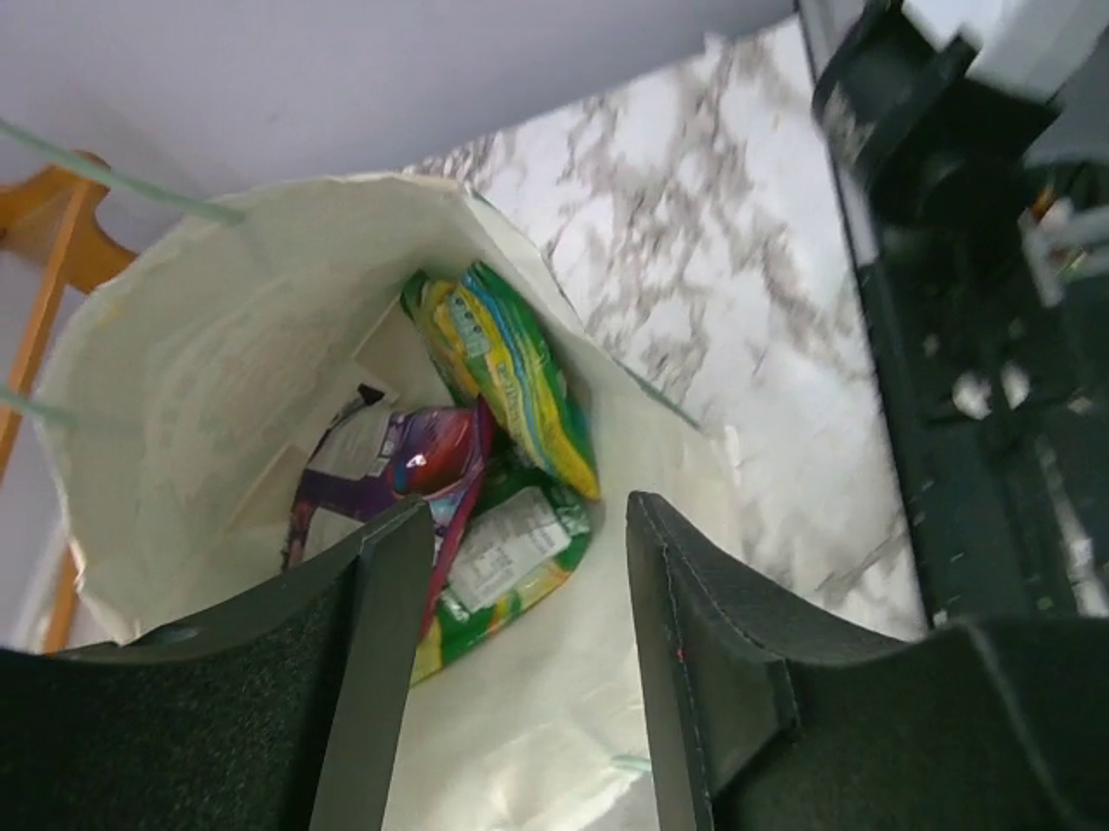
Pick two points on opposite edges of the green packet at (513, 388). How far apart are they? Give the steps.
Real size ≈ 11.5 cm
Endpoints: (452, 281), (568, 484)
Apparent size = √((568 - 452)² + (484 - 281)²) = 234 px
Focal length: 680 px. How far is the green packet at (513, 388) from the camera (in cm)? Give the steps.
Distance from the camera = focal length · real size / apparent size = 680 · 11.5 / 234 = 33.4 cm
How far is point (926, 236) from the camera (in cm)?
35.5
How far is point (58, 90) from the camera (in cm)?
63.7
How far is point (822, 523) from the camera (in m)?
0.347
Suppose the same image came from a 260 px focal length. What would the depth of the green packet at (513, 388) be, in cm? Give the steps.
Distance from the camera = focal length · real size / apparent size = 260 · 11.5 / 234 = 12.8 cm
